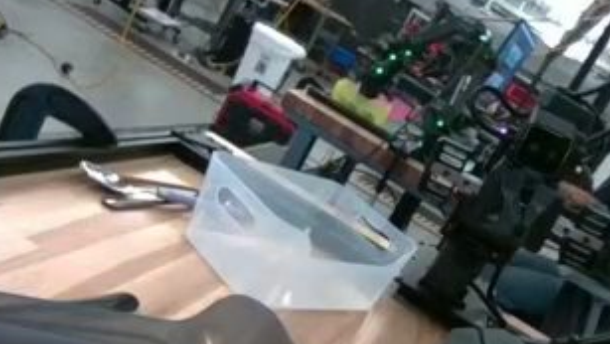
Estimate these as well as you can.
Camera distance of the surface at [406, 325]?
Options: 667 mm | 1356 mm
667 mm
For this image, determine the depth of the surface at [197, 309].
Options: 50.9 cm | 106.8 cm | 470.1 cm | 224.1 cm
50.9 cm
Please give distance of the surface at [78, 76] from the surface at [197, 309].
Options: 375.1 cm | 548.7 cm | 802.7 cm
375.1 cm
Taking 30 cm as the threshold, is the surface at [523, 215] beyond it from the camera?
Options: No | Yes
Yes
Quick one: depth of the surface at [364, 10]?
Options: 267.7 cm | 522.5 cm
522.5 cm
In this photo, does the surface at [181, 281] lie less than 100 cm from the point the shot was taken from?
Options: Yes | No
Yes
